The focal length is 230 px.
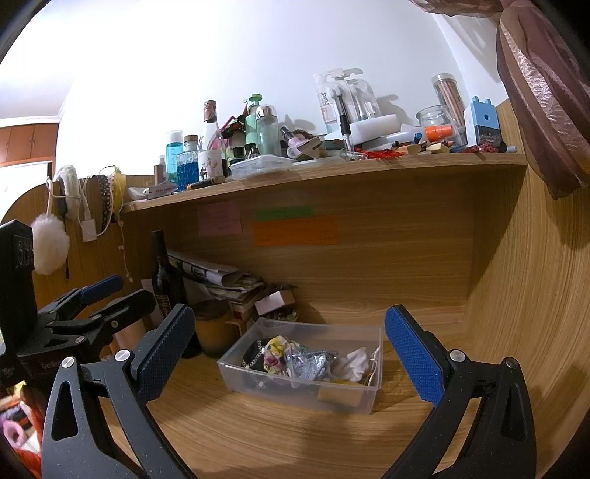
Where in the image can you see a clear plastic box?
(258, 386)

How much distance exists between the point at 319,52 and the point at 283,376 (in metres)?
0.677

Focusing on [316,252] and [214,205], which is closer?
[316,252]

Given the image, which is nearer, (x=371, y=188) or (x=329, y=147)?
(x=329, y=147)

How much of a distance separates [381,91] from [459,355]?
527 mm

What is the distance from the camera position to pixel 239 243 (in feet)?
1.915

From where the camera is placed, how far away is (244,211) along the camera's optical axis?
1.833 ft

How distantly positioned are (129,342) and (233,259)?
352 mm

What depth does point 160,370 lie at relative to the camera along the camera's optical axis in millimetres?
71

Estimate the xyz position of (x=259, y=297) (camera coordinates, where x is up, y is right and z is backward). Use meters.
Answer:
(-0.118, -0.064, -0.494)

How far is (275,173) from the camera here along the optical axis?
28.0 centimetres

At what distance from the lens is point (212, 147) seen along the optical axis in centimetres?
35.4

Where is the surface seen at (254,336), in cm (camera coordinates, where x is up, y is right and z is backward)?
(-19.0, -6.9, -43.7)

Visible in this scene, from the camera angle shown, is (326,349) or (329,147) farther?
(326,349)

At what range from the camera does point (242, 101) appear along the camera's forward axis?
502 mm

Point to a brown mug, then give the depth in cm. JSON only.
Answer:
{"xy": [212, 328], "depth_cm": 42.8}

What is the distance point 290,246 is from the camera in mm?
538

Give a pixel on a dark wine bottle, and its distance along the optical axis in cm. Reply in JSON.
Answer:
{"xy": [163, 280], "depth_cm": 41.3}

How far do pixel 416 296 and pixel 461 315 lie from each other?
0.463 ft

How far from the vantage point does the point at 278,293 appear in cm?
49.8
